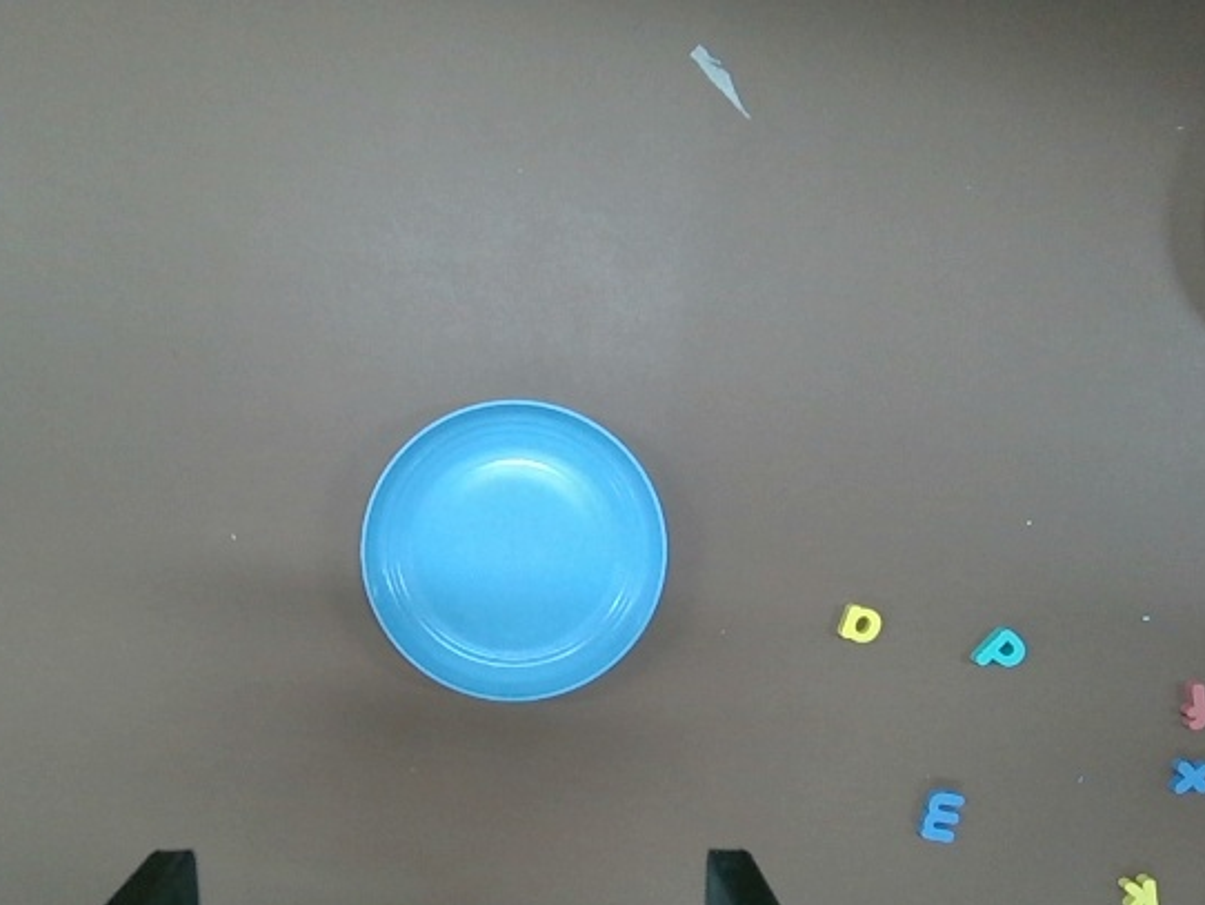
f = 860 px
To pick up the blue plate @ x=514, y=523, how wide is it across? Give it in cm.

19.7 cm.

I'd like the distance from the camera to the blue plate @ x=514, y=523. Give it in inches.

22.5 in.

